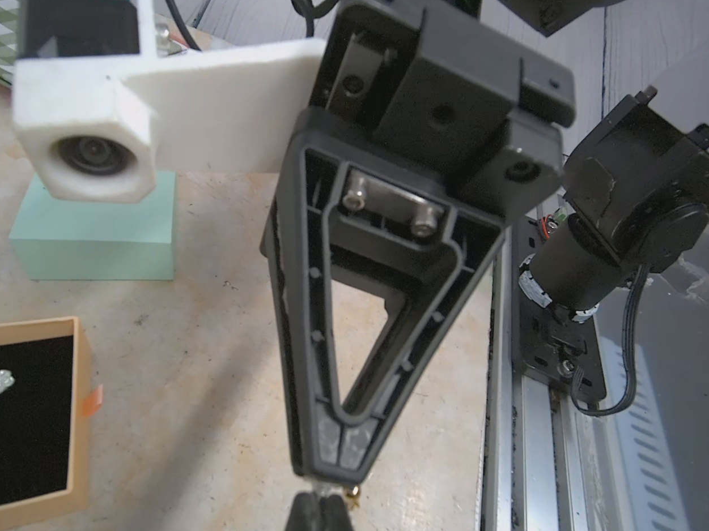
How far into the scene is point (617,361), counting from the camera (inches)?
Looks like 13.7 in.
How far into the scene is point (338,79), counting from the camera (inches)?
Looks like 4.0 in.
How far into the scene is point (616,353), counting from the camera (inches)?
Looks like 14.0 in.
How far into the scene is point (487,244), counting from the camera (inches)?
Looks like 4.5 in.
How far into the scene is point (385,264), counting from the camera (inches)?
Looks like 4.7 in.
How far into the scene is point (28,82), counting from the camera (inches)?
Looks like 3.5 in.
